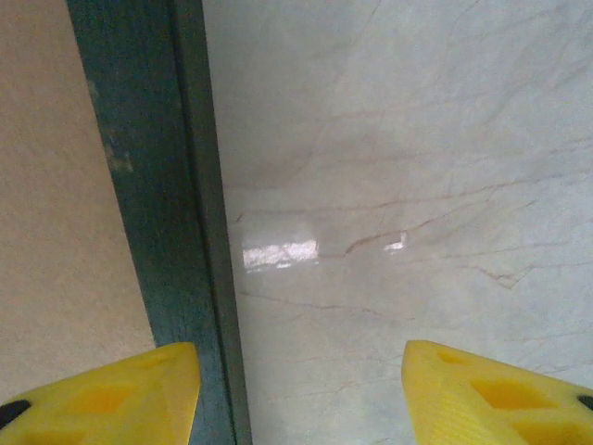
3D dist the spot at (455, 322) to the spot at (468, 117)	7.2 cm.
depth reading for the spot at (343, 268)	11.8 cm.
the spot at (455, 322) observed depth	12.9 cm.
